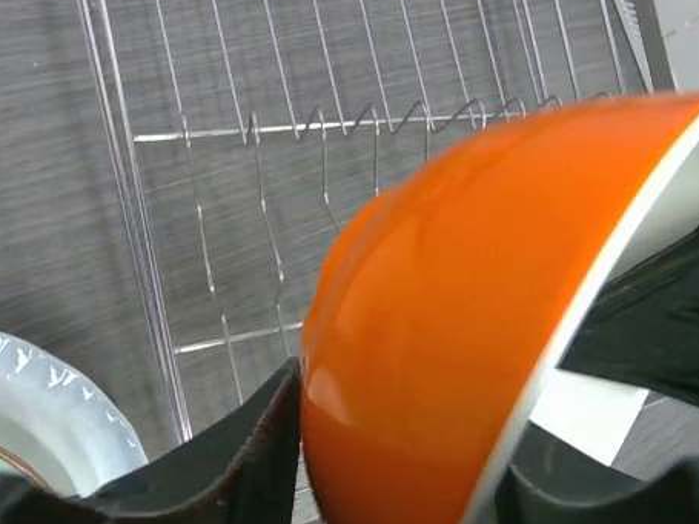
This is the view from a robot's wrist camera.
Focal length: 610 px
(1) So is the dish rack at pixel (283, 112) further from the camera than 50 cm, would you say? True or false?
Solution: False.
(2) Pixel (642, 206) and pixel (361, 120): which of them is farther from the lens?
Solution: Pixel (361, 120).
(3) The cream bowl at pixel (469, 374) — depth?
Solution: 7.3 cm.
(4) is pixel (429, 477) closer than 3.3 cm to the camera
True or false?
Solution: False.
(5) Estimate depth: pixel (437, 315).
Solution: 8.0 cm.
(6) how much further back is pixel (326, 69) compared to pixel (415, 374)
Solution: 30.9 cm.
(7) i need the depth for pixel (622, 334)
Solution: 14.6 cm.
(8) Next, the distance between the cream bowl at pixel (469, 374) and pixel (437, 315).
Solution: 1.0 cm.
